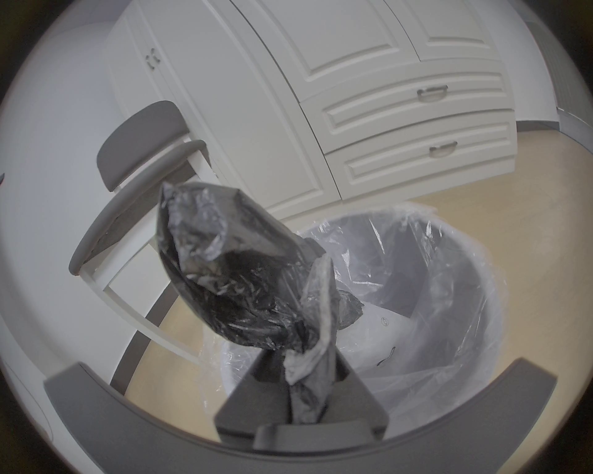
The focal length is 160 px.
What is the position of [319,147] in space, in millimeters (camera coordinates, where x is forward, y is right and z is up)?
(482, 75, 296)

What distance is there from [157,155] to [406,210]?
0.750 meters

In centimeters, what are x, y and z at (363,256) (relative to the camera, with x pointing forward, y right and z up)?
(17.6, 7.7, -2.1)

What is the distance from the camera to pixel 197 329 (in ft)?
1.669

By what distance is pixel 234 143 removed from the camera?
520mm

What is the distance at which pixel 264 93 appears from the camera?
0.396 m

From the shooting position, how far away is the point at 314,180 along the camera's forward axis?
0.560m

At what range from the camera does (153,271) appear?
0.726 meters

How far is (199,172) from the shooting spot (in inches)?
9.18

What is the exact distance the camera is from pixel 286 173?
56.5 cm

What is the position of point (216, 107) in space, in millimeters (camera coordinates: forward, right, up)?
(439, -287, 468)

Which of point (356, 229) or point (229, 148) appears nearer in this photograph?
point (356, 229)

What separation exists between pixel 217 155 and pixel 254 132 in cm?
19.5

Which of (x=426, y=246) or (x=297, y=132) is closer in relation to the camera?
(x=426, y=246)

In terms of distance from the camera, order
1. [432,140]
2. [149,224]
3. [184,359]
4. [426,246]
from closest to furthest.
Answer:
[426,246], [149,224], [432,140], [184,359]

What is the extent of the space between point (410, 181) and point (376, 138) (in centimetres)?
20.0

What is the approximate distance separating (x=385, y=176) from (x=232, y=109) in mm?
578

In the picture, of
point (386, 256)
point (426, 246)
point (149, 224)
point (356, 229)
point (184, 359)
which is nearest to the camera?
point (426, 246)

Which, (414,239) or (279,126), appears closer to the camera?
(414,239)

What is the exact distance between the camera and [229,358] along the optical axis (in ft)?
0.358

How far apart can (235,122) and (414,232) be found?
2.035 feet

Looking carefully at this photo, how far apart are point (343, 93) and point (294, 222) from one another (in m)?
0.520

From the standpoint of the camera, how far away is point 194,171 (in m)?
0.232
